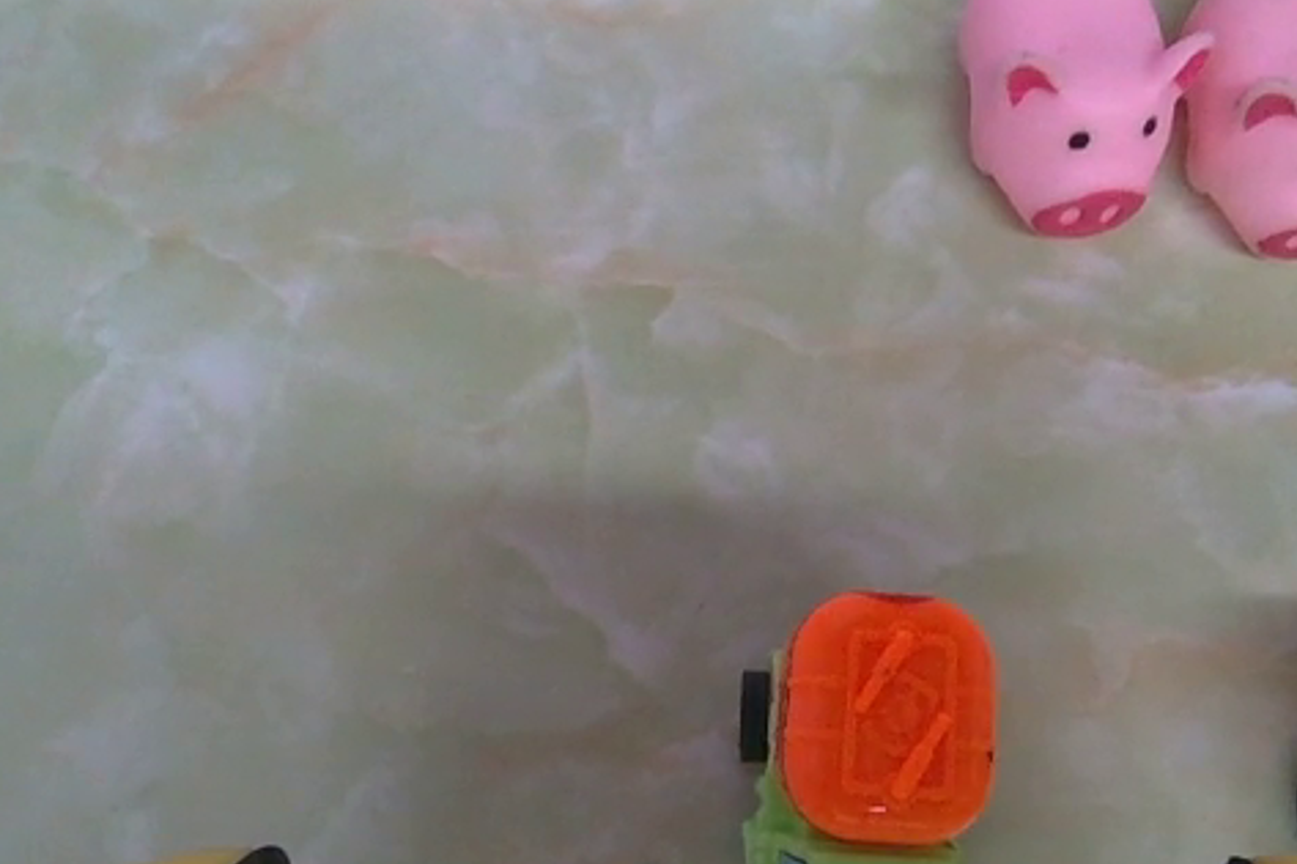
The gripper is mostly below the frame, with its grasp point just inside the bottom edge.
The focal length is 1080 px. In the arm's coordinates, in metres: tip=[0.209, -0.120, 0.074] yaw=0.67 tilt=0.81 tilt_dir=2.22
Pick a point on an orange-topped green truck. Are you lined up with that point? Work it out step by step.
Orange-topped green truck: pixel (867, 722)
Going straight down, the gripper lands at: (749, 840)
Gap right in the image ≈ 0.013 m
Gap up in the image ≈ 0.014 m
Image right, in the arm's axes = (cos(yaw), sin(yaw)) = (cos(0.67), sin(0.67)) = (0.784, 0.621)
Image up, in the arm's axes = (-sin(yaw), cos(yaw)) = (-0.621, 0.784)
Move = gap right × image right + gap up × image up = 0.013 × (0.784, 0.621) + 0.014 × (-0.621, 0.784) = (0.001, 0.019) m
Goal = tip + move = (0.209, -0.120) + (0.001, 0.019) = (0.210, -0.101) m
Distance to move = √(0.001² + 0.019²) = 0.019 m
Lined up (within 0.02 m)? 0.019 < 0.02, so yes
